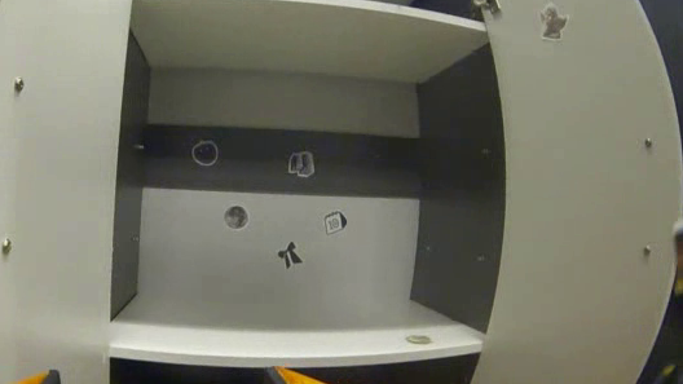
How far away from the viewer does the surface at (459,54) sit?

Around 56.3cm

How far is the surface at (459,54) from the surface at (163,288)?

Around 62.3cm

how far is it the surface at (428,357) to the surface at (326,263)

Around 30.8cm

